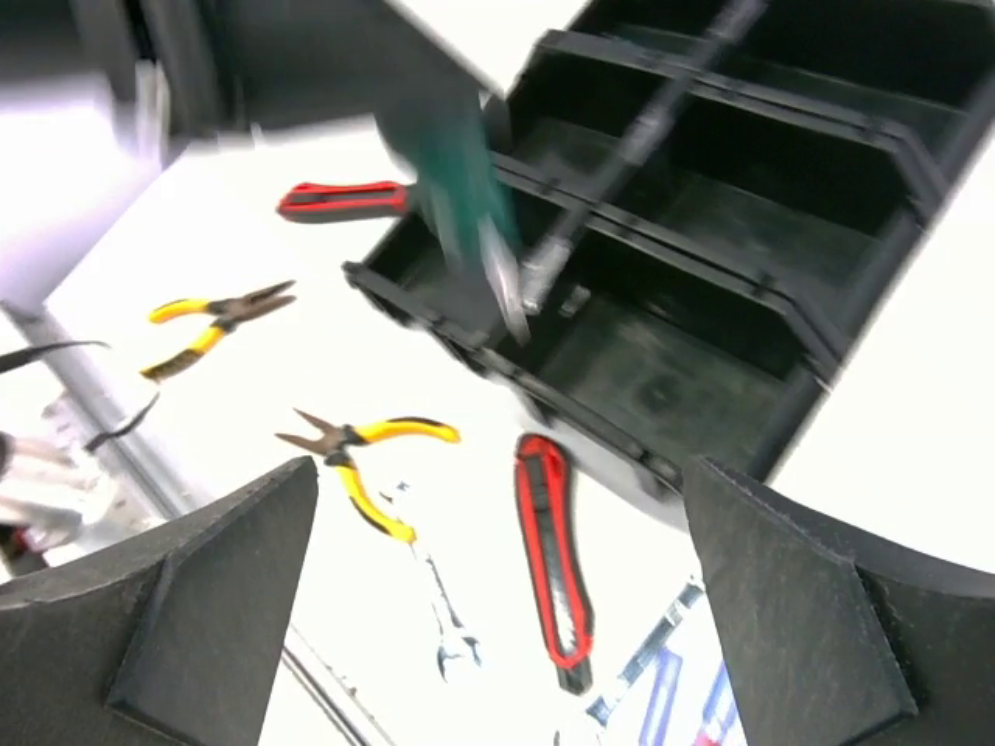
Along the viewing direction, how far away is the red-black utility knife at (544, 470)?
=> Roughly 39.1 centimeters.
What's the sideways correction so the jaws line up with the red-black utility knife at (544, 470)?
=> Right: 2.8 centimeters.
